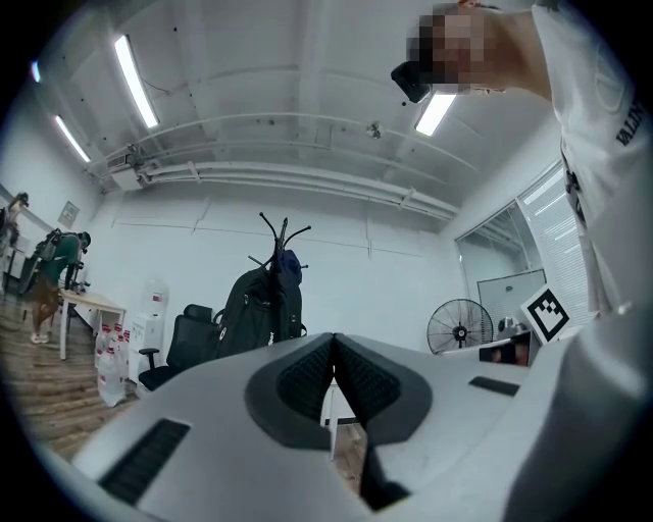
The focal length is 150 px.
[INFO] depth gap the spot at pixel (395, 160) vs the spot at pixel (357, 293) (meters): 0.37
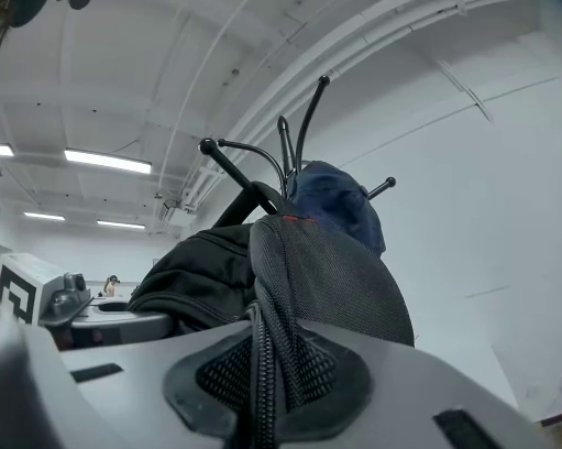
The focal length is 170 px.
[INFO] depth gap the spot at pixel (207, 164) vs the spot at pixel (417, 255) (meters): 1.08
